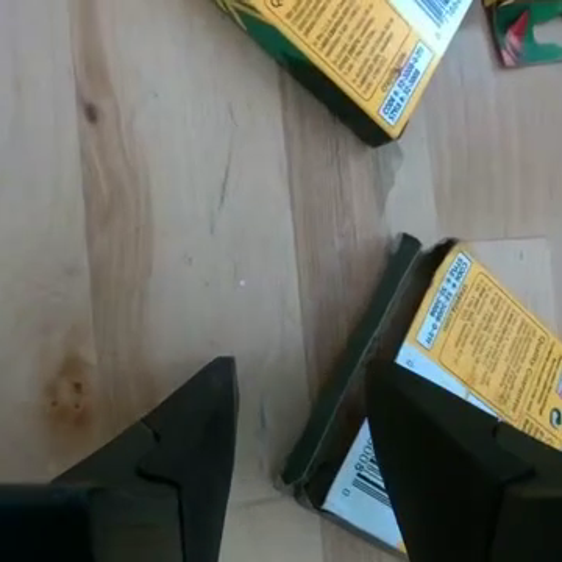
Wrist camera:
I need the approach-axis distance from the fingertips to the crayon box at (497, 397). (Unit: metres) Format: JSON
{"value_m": 0.014}
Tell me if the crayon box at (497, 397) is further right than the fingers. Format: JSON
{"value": true}
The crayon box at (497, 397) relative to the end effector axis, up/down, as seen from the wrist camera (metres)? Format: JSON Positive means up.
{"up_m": -0.014}
